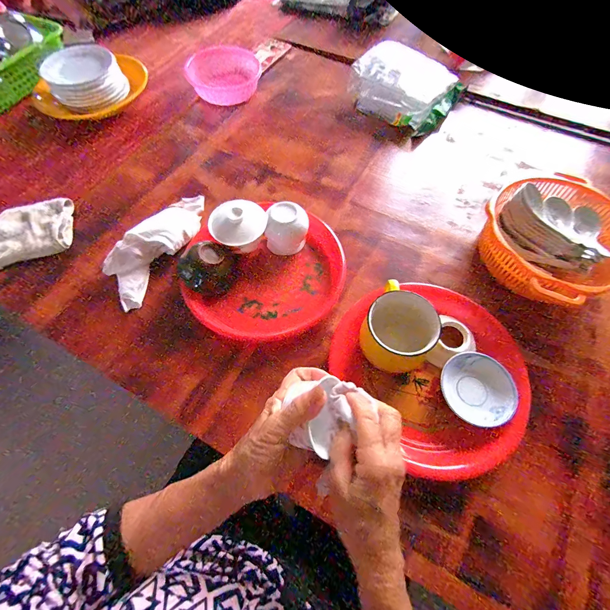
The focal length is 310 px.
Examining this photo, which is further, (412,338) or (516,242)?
(516,242)

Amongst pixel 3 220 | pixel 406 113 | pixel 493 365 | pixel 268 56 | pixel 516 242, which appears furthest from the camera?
pixel 268 56

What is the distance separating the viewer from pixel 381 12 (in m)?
0.87

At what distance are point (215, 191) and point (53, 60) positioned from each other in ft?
1.67

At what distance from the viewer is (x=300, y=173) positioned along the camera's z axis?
0.61 m

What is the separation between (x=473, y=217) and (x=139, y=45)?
110.8 centimetres

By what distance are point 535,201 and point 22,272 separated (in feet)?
2.80

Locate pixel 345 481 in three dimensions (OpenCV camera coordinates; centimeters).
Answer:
(3.4, 14.7, 25.5)

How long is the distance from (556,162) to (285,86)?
0.64m

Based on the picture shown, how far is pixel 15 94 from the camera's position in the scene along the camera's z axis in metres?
0.72

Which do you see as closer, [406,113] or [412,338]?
[412,338]

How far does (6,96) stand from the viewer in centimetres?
70.7

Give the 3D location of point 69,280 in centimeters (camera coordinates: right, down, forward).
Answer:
(-40.3, -4.2, 52.5)

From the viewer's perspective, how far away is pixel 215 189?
58.5 centimetres

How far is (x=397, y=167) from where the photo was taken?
0.62m

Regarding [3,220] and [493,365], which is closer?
[493,365]

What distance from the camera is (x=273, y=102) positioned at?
0.72 metres

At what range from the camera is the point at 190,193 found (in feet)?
1.91

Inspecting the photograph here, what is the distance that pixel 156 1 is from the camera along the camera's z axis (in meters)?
0.92

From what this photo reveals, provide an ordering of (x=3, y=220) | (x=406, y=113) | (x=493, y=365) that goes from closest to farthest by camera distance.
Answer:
(x=493, y=365), (x=3, y=220), (x=406, y=113)

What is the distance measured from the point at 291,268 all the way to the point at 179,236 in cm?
20.0

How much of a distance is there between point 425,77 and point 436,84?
3.2 cm

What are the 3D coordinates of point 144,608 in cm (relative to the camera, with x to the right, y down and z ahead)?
(-12.2, 23.1, 23.3)
